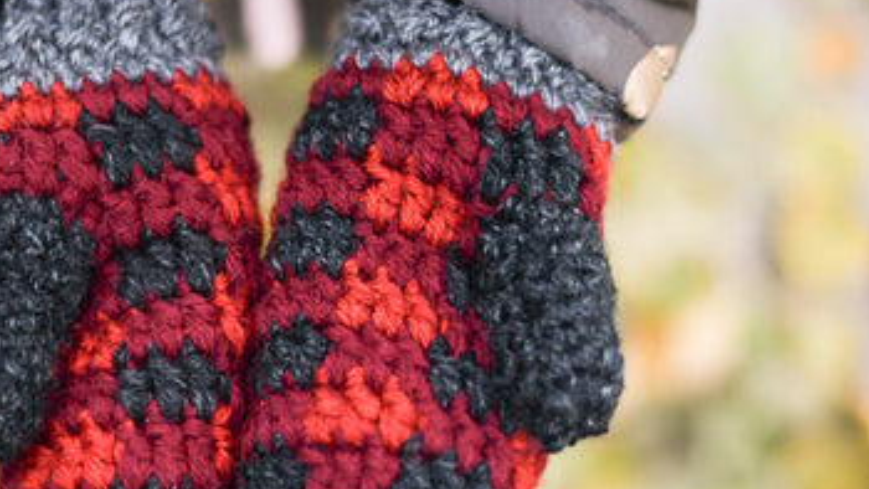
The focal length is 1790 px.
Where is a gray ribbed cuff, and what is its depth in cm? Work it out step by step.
Location: (468, 48)
Endpoints: (353, 6), (629, 120)
Size in pixels = √((629 − 353)² + (120 − 6)²) = 299 px
True size ≈ 8.3 cm
Distance = focal length × true size / size in pixels = 1790 × 8.3 / 299 = 49.7 cm
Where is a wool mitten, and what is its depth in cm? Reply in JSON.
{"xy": [103, 289], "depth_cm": 48.6}
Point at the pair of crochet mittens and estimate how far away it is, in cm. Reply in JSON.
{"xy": [286, 353], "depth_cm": 47.1}
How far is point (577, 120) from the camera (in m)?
0.494
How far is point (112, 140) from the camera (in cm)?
48.8
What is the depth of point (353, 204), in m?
0.484
